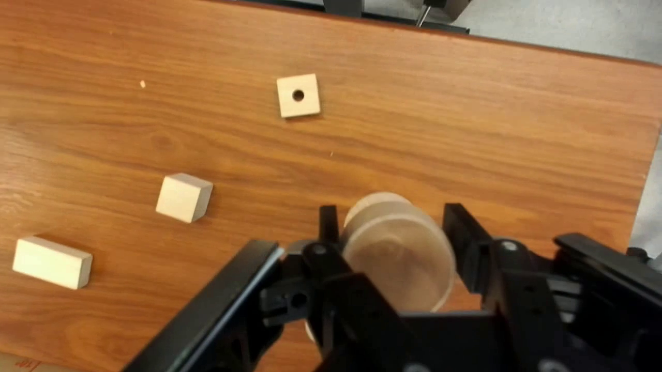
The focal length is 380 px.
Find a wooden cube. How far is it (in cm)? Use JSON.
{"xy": [184, 194], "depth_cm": 29.8}
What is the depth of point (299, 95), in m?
0.31
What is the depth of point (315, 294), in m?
0.12
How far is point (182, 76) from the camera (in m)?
0.32
